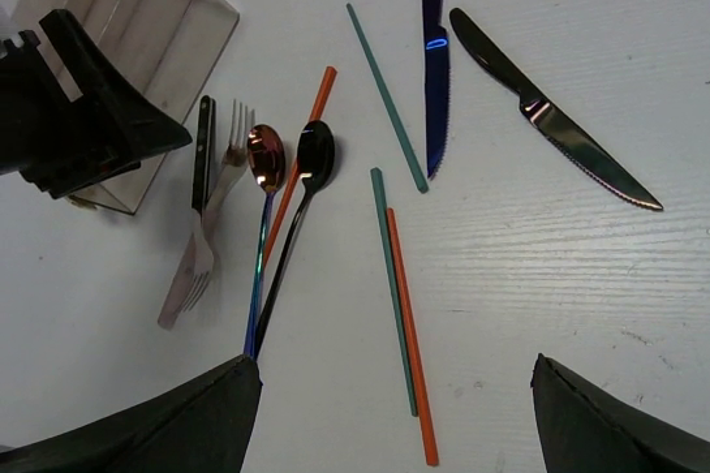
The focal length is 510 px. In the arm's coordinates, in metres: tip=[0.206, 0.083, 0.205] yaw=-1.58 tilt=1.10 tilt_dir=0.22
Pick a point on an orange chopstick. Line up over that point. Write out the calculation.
Orange chopstick: pixel (421, 394)
Going straight down, the gripper lands at: (536, 382)
Gap right in the picture ≈ -0.078 m
Gap up in the picture ≈ -0.008 m
Picture right, in the arm's axes = (cos(yaw), sin(yaw)) = (cos(-1.58), sin(-1.58)) = (-0.009, -1.000)
Picture up, in the arm's axes = (-sin(yaw), cos(yaw)) = (1.000, -0.009)
Move = gap right × picture right + gap up × picture up = -0.078 × (-0.009, -1.000) + (-0.008) × (1.000, -0.009) = (-0.007, 0.078) m
Goal = tip + move = (0.206, 0.083) + (-0.007, 0.078) = (0.199, 0.161) m
Length of the move = √((-0.007)² + 0.078²) = 0.078 m
Lined up already (within 0.02 m)? 0.078 ≥ 0.02, so no
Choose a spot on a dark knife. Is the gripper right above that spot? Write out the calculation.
Dark knife: pixel (545, 116)
Going straight down, the gripper lands at: (536, 382)
Gap right in the picture ≈ 0.014 m
Gap up in the picture ≈ 0.174 m
Picture right, in the arm's axes = (cos(yaw), sin(yaw)) = (cos(-1.58), sin(-1.58)) = (-0.009, -1.000)
Picture up, in the arm's axes = (-sin(yaw), cos(yaw)) = (1.000, -0.009)
Move = gap right × picture right + gap up × picture up = 0.014 × (-0.009, -1.000) + 0.174 × (1.000, -0.009) = (0.174, -0.016) m
Goal = tip + move = (0.206, 0.083) + (0.174, -0.016) = (0.380, 0.067) m
Length of the move = √(0.174² + (-0.016)²) = 0.175 m
Lined up (within 0.02 m)? 0.175 ≥ 0.02, so no
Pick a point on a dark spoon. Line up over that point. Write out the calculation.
Dark spoon: pixel (317, 145)
Going straight down, the gripper lands at: (536, 382)
Gap right in the picture ≈ -0.156 m
Gap up in the picture ≈ 0.182 m
Picture right, in the arm's axes = (cos(yaw), sin(yaw)) = (cos(-1.58), sin(-1.58)) = (-0.009, -1.000)
Picture up, in the arm's axes = (-sin(yaw), cos(yaw)) = (1.000, -0.009)
Move = gap right × picture right + gap up × picture up = -0.156 × (-0.009, -1.000) + 0.182 × (1.000, -0.009) = (0.183, 0.154) m
Goal = tip + move = (0.206, 0.083) + (0.183, 0.154) = (0.389, 0.237) m
Length of the move = √(0.183² + 0.154²) = 0.239 m
Lined up already (within 0.02 m)? 0.239 ≥ 0.02, so no
